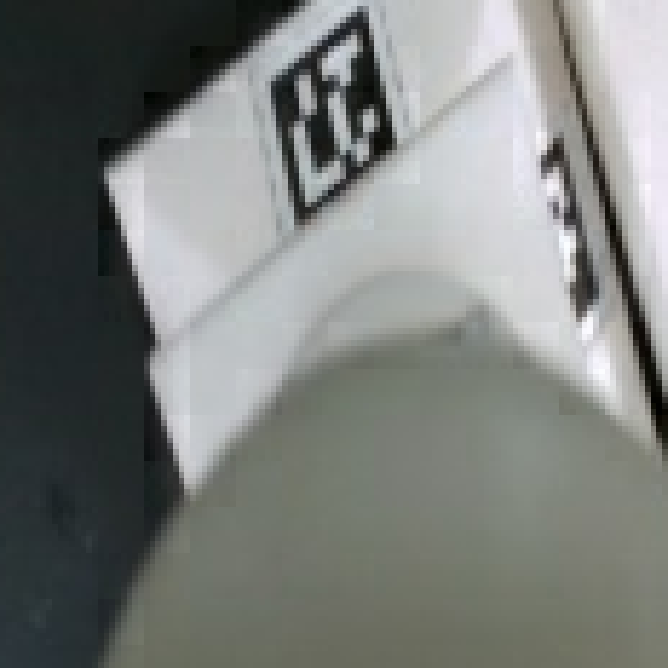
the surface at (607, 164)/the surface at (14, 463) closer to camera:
The surface at (607, 164).
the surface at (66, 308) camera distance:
19.4cm.
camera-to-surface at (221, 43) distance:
18.5cm.
